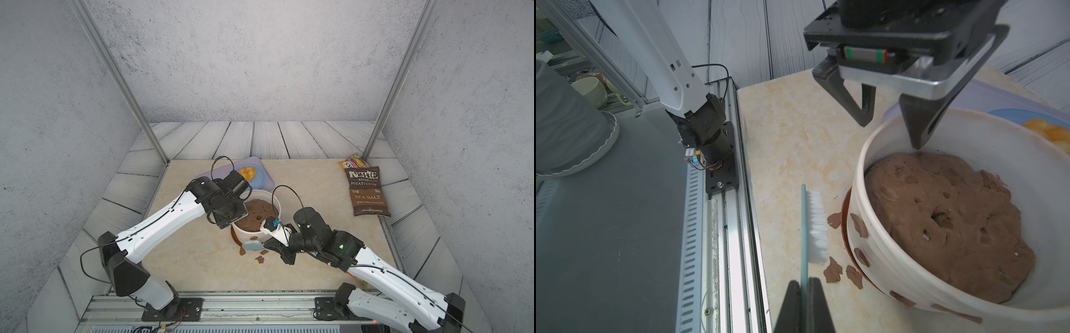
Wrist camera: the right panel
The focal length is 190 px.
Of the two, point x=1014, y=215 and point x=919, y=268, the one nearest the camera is point x=919, y=268.
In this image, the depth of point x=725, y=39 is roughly 56.9 centimeters.
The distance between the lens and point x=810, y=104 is 51.1 centimeters.
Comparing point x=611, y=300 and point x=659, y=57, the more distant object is point x=611, y=300.
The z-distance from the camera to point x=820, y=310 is 7.1 centimeters.
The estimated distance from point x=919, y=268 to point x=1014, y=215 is 15.7 centimeters.
